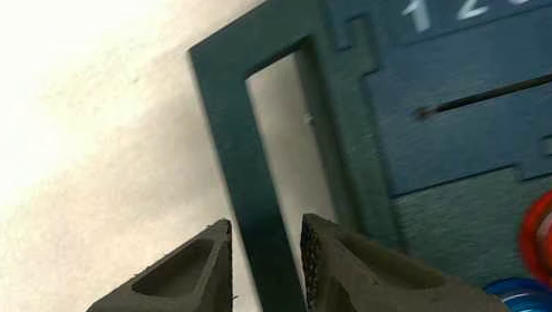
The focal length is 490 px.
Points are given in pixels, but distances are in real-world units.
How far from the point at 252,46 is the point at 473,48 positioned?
0.064m

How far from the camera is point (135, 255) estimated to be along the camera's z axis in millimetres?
236

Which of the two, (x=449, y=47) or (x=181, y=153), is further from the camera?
(x=181, y=153)

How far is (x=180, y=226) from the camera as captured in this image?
0.235m

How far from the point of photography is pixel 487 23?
14.4 centimetres

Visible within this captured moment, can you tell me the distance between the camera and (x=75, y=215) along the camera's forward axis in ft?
0.763

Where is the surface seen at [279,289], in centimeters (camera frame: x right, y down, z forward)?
(0.1, 4.1, 15.0)

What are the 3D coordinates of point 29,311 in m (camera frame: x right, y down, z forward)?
(-0.126, 0.080, 0.236)

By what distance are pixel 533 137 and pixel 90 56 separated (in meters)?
0.187

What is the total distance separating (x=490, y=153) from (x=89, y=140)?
174 millimetres

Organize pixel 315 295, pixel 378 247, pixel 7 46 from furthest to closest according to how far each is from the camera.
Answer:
pixel 7 46 > pixel 315 295 > pixel 378 247

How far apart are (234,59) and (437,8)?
0.060m

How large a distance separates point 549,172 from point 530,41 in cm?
3.9

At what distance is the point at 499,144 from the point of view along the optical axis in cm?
14.8

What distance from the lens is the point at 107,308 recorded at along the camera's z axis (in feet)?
0.267

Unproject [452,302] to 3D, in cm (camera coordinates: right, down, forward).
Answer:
(3.0, 2.5, 8.5)

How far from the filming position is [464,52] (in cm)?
14.5

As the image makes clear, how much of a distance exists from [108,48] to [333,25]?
0.422 feet

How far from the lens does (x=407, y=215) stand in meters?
0.148

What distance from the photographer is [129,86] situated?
22.8 cm

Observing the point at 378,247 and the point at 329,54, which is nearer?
the point at 378,247

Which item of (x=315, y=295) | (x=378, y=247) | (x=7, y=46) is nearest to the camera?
(x=378, y=247)
